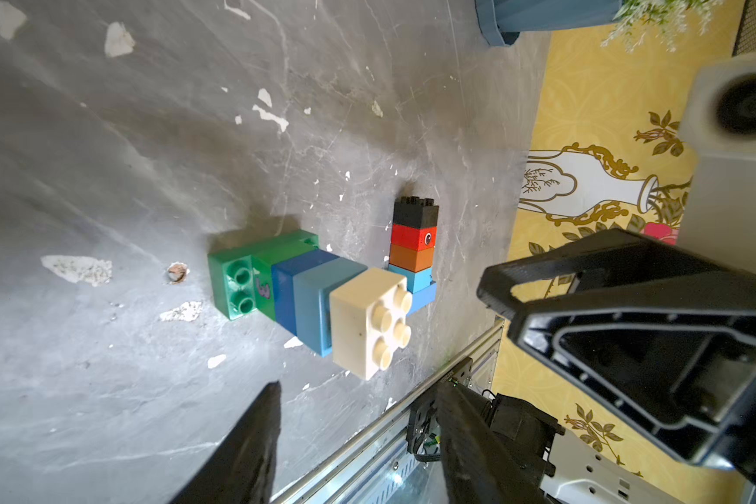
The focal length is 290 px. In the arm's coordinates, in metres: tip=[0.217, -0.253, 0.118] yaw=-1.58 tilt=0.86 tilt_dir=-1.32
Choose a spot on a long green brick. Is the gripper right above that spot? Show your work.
Long green brick: at (230, 281)
Where the gripper would land: (225, 304)
Gap right in the image ≈ 0.004 m
Gap up in the image ≈ 0.012 m
Image right, in the arm's axes = (cos(yaw), sin(yaw)) = (cos(-1.58), sin(-1.58)) = (-0.009, -1.000)
Image up, in the arm's axes = (-sin(yaw), cos(yaw)) = (1.000, -0.009)
Move = gap right × image right + gap up × image up = 0.004 × (-0.009, -1.000) + 0.012 × (1.000, -0.009) = (0.012, -0.004) m
Goal = tip + move = (0.217, -0.253) + (0.012, -0.004) = (0.229, -0.257) m
Length of the move = √(0.012² + (-0.004)²) = 0.013 m
Lined up (within 0.02 m)? 0.013 < 0.02, so yes
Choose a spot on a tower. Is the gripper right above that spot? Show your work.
Tower: at (315, 298)
Where the gripper would land: (225, 304)
Gap right in the image ≈ 0.015 m
Gap up in the image ≈ 0.016 m
Image right, in the arm's axes = (cos(yaw), sin(yaw)) = (cos(-1.58), sin(-1.58)) = (-0.009, -1.000)
Image up, in the arm's axes = (-sin(yaw), cos(yaw)) = (1.000, -0.009)
Move = gap right × image right + gap up × image up = 0.015 × (-0.009, -1.000) + 0.016 × (1.000, -0.009) = (0.016, -0.015) m
Goal = tip + move = (0.217, -0.253) + (0.016, -0.015) = (0.233, -0.268) m
Length of the move = √(0.016² + (-0.015)²) = 0.022 m
Lined up (within 0.02 m)? 0.022 ≥ 0.02, so no
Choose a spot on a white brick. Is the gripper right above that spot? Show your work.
White brick: at (369, 320)
Where the gripper would land: (225, 304)
Gap right in the image ≈ 0.020 m
Gap up in the image ≈ 0.014 m, after correcting for the viewing angle (in raw pixels, the point is below the landing spot)
Image right, in the arm's axes = (cos(yaw), sin(yaw)) = (cos(-1.58), sin(-1.58)) = (-0.009, -1.000)
Image up, in the arm's axes = (-sin(yaw), cos(yaw)) = (1.000, -0.009)
Move = gap right × image right + gap up × image up = 0.020 × (-0.009, -1.000) + 0.014 × (1.000, -0.009) = (0.014, -0.020) m
Goal = tip + move = (0.217, -0.253) + (0.014, -0.020) = (0.231, -0.273) m
Length of the move = √(0.014² + (-0.020)²) = 0.024 m
Lined up (within 0.02 m)? 0.024 ≥ 0.02, so no
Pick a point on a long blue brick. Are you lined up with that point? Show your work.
Long blue brick: at (423, 296)
Where the gripper would land: (225, 304)
Gap right in the image ≈ 0.186 m
Gap up in the image ≈ -0.060 m, after correcting for the viewing angle (in raw pixels, the point is above the landing spot)
Image right, in the arm's axes = (cos(yaw), sin(yaw)) = (cos(-1.58), sin(-1.58)) = (-0.009, -1.000)
Image up, in the arm's axes = (-sin(yaw), cos(yaw)) = (1.000, -0.009)
Move = gap right × image right + gap up × image up = 0.186 × (-0.009, -1.000) + (-0.060) × (1.000, -0.009) = (-0.062, -0.185) m
Goal = tip + move = (0.217, -0.253) + (-0.062, -0.185) = (0.155, -0.438) m
Length of the move = √((-0.062)² + (-0.185)²) = 0.195 m
Lined up (within 0.02 m)? 0.195 ≥ 0.02, so no
